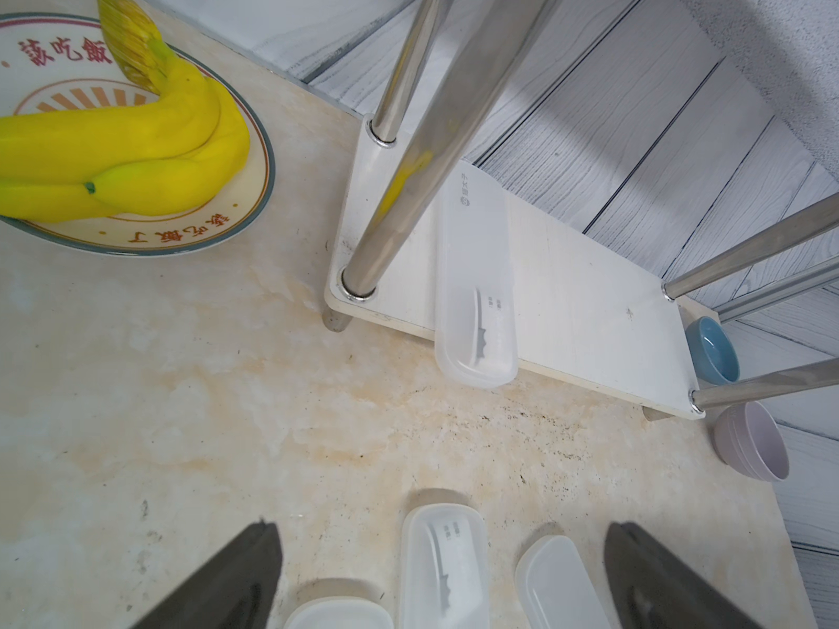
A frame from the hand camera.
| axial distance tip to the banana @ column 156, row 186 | 7.0 inches. |
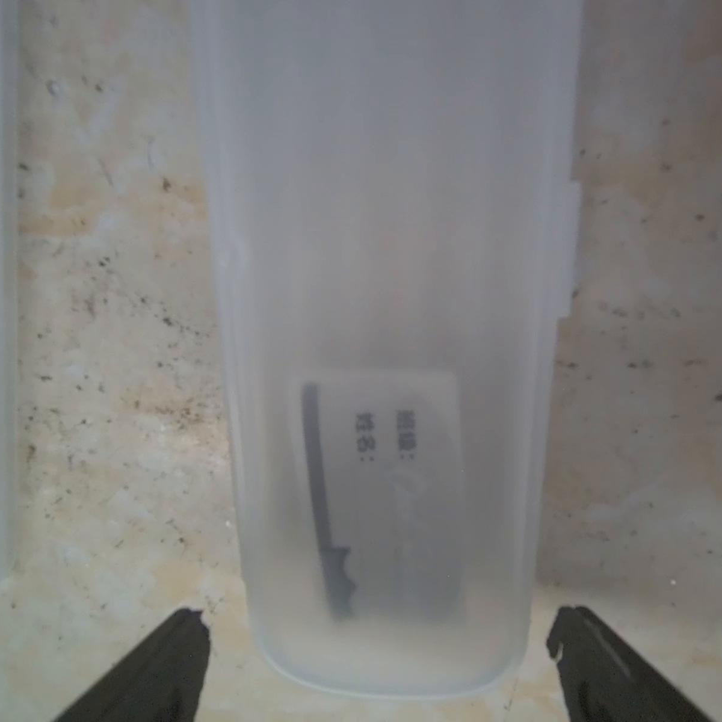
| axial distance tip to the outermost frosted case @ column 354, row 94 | 1.8 inches. |
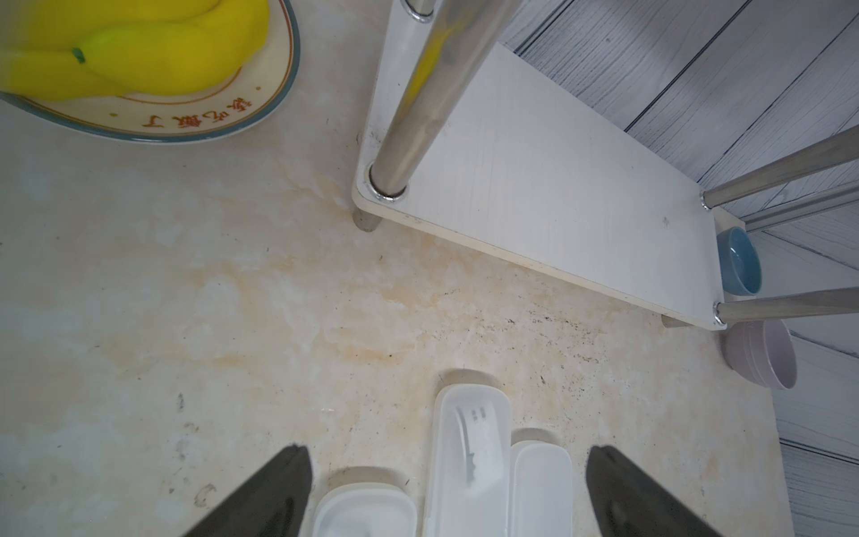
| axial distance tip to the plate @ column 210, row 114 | 7.0 inches. |
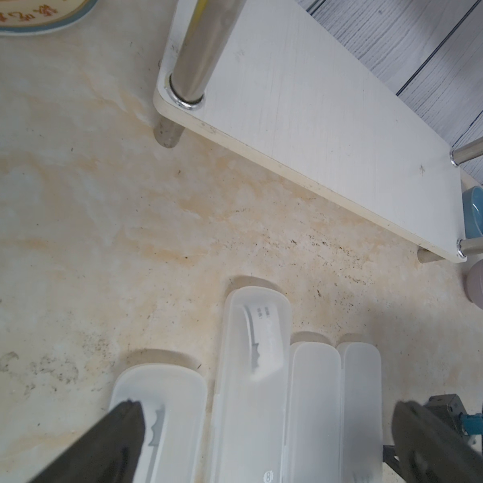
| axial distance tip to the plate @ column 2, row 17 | 7.3 inches. |
